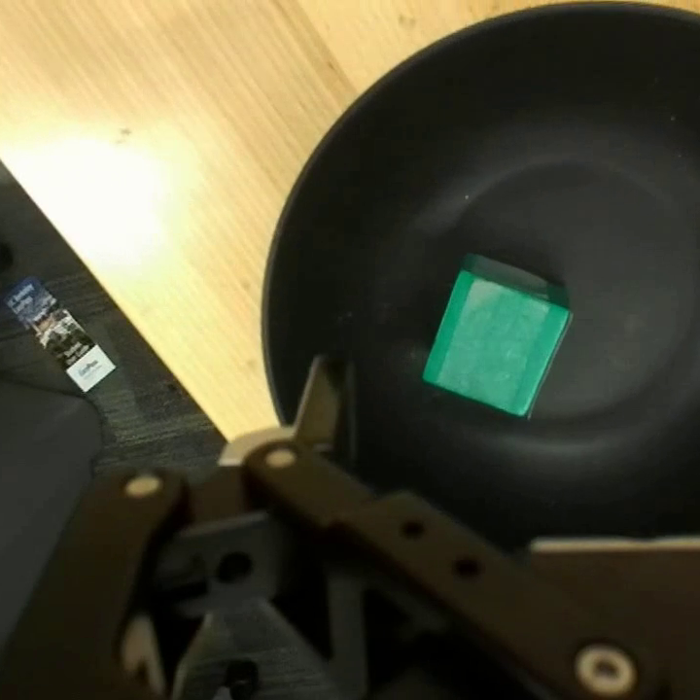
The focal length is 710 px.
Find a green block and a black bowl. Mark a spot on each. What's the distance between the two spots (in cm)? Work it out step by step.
Green block: at (504, 322), depth ≈ 23.2 cm
Black bowl: at (599, 144), depth ≈ 23.4 cm
Gap across the image ≈ 6.6 cm
Depth gap = 23.4 − 23.2 = 0.2 cm
Total distance = √(gap across the image² + depth gap²) = √(6.6² + 0.2²) = 6.6 cm
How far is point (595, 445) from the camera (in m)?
0.25
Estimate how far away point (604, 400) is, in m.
0.25
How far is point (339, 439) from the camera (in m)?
0.13
